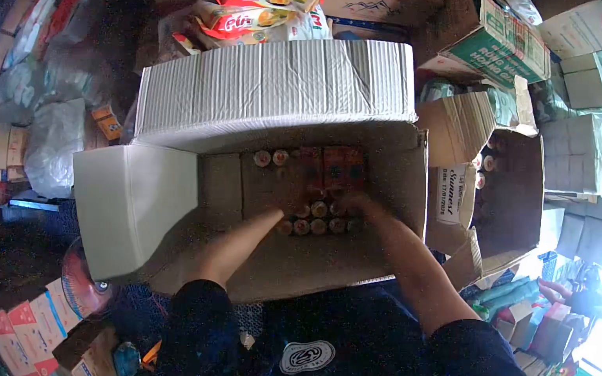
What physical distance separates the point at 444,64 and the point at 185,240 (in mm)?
959

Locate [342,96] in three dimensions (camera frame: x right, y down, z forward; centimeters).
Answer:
(6.2, -13.9, 34.6)

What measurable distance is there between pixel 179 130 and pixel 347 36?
681mm

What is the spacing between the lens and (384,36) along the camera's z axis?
718 millimetres

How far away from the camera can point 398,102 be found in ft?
1.15

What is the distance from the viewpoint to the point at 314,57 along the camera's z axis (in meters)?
0.33

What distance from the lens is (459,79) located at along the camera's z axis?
73.5cm

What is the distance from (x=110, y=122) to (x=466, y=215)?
177.6cm

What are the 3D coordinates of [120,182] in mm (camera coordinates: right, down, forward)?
(-308, -13, 324)

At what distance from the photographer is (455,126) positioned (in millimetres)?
402

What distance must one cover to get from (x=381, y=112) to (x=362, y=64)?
84 millimetres

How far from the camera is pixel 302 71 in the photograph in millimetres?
336

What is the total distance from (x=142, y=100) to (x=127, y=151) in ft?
0.30

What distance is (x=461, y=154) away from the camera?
0.41m

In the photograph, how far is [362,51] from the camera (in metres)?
0.33

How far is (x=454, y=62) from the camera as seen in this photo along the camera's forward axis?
0.63 m

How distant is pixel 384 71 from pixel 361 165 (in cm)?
29.5

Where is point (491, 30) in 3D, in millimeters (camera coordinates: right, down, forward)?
(520, -457, 403)
